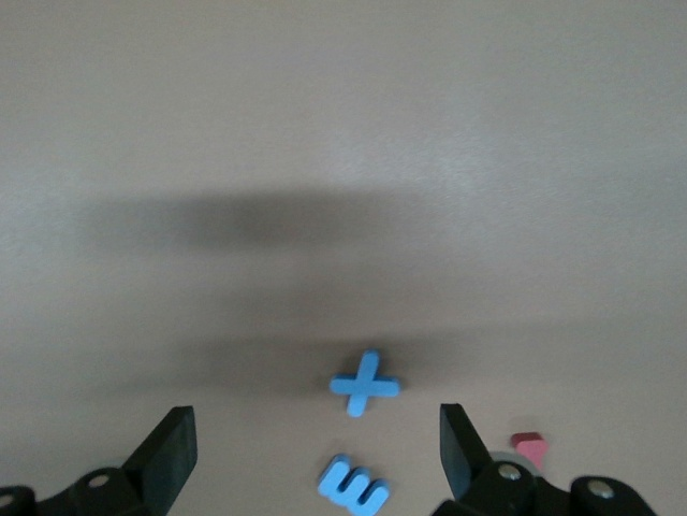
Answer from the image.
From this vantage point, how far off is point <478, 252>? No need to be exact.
Approx. 217mm

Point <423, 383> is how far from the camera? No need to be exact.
Approx. 229mm

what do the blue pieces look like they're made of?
plastic or foam, by the look of it

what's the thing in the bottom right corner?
a black gripper finger with metal screws

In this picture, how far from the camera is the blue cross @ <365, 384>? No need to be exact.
Approx. 224mm

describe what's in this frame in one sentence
Two black gripper fingers reach in from the bottom over a plain grayish surface, with a blue cross-shaped piece, a blue piece like a rounded E or W, and a pinkish-red piece partly hidden by the right finger.

